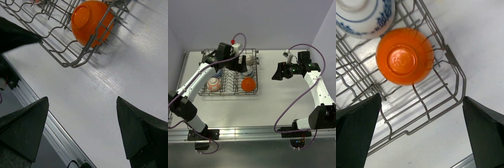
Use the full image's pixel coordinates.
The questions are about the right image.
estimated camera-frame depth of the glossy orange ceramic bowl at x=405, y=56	9 inches
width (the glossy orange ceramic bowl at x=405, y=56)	4 inches
